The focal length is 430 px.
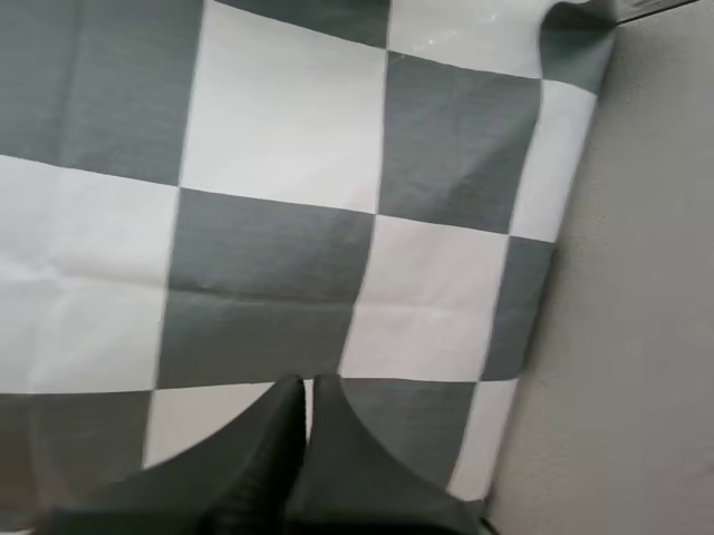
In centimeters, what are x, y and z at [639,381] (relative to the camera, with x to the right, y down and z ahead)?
(26.0, 10.2, 39.7)

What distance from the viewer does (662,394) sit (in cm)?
38.3

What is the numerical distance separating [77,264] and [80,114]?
0.10 metres

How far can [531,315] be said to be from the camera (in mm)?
463

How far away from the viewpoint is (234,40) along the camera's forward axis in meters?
0.34

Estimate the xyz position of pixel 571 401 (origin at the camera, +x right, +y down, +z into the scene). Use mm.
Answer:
(219, 135, 444)

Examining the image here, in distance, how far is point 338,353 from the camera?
1.262 feet

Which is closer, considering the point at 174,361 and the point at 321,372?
the point at 174,361

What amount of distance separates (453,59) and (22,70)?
33.7cm

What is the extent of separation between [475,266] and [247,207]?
0.733 feet

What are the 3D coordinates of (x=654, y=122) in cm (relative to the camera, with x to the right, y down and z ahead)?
(28.6, -14.6, 41.5)

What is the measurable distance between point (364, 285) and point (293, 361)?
0.09 meters

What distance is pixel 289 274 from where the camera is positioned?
345 mm

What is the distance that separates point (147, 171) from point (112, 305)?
9.9 cm

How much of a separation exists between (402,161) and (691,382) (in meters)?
0.31

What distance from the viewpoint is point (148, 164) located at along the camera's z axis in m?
0.31

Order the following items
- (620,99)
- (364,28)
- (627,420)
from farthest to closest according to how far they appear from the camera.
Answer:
(620,99) → (627,420) → (364,28)

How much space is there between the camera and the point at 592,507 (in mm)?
425

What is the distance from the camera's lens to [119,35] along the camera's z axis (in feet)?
1.01

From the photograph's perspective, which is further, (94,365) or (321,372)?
(321,372)

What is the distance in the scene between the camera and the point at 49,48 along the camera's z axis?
0.29 meters

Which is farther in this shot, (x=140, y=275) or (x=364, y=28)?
(x=364, y=28)

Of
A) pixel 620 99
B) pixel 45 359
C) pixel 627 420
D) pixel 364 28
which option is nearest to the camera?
pixel 45 359
